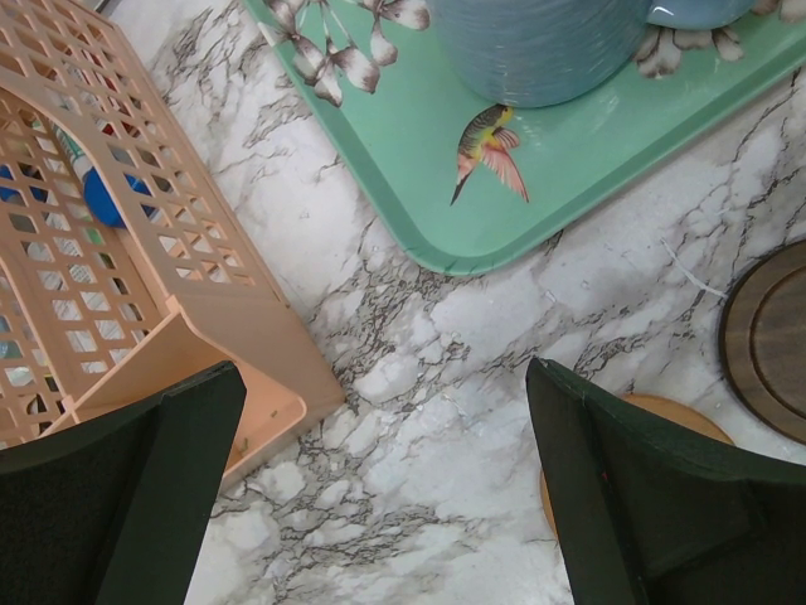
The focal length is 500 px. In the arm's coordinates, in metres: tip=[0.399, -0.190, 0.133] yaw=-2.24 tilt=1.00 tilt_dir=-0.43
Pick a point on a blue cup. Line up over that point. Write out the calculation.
Blue cup: pixel (527, 53)
Where the gripper would land: (471, 360)
Gap right in the image: about 0.039 m
Gap up in the image: about 0.124 m
Image right, in the arm's axes = (cos(yaw), sin(yaw)) = (cos(-2.24), sin(-2.24)) = (-0.620, -0.784)
Image up, in the arm's axes = (-sin(yaw), cos(yaw)) = (0.784, -0.620)
Move = gap right * image right + gap up * image up = 0.039 * (-0.620, -0.784) + 0.124 * (0.784, -0.620) = (0.073, -0.107) m
Goal = tip + move = (0.399, -0.190) + (0.073, -0.107) = (0.472, -0.297) m
Length of the move = sqrt(0.073^2 + (-0.107)^2) = 0.130 m
Lined up already (within 0.02 m)? 0.130 >= 0.02, so no
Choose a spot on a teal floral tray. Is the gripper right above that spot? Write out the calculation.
Teal floral tray: pixel (466, 214)
Where the gripper would land: (471, 360)
Gap right in the image: about 0.001 m
Gap up in the image: about 0.075 m
Image right, in the arm's axes = (cos(yaw), sin(yaw)) = (cos(-2.24), sin(-2.24)) = (-0.620, -0.784)
Image up, in the arm's axes = (-sin(yaw), cos(yaw)) = (0.784, -0.620)
Move = gap right * image right + gap up * image up = 0.001 * (-0.620, -0.784) + 0.075 * (0.784, -0.620) = (0.058, -0.047) m
Goal = tip + move = (0.399, -0.190) + (0.058, -0.047) = (0.457, -0.237) m
Length of the move = sqrt(0.058^2 + (-0.047)^2) = 0.075 m
Lined up (within 0.02 m)? 0.075 >= 0.02, so no
